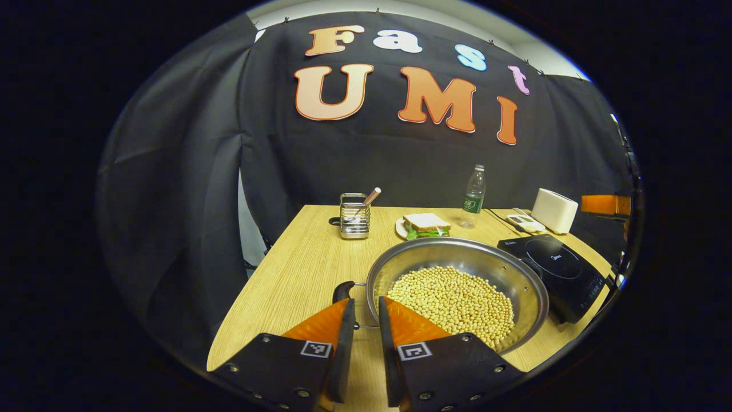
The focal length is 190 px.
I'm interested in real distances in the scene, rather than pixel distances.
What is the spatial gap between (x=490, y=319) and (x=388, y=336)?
0.215 metres

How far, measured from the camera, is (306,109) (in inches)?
23.64

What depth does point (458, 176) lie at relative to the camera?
745mm

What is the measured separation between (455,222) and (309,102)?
2.489 ft

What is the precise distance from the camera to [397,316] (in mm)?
111

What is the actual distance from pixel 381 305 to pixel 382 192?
0.674 m

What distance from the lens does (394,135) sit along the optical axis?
663 millimetres

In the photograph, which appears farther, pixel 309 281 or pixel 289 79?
pixel 289 79

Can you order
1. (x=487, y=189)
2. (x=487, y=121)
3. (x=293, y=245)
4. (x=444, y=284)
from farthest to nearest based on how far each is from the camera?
(x=487, y=189)
(x=487, y=121)
(x=293, y=245)
(x=444, y=284)

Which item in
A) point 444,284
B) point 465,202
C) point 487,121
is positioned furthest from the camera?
point 487,121

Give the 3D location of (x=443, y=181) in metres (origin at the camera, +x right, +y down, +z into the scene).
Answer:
(0.346, -0.141, 0.758)

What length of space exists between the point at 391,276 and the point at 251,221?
737 millimetres

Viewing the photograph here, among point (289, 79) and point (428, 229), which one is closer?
point (428, 229)

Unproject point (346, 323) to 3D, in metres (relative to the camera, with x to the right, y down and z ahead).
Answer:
(-0.013, 0.087, 0.101)

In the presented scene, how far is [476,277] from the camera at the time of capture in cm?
27.5

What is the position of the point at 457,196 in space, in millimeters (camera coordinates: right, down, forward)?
(433, -70, 792)

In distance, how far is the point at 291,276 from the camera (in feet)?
0.975

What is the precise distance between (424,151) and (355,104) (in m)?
0.353

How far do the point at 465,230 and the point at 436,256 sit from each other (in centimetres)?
28.5

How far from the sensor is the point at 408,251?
29.2cm

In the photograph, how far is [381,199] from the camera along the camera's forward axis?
0.793 meters

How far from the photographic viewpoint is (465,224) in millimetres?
542

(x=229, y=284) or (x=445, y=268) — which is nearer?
(x=445, y=268)
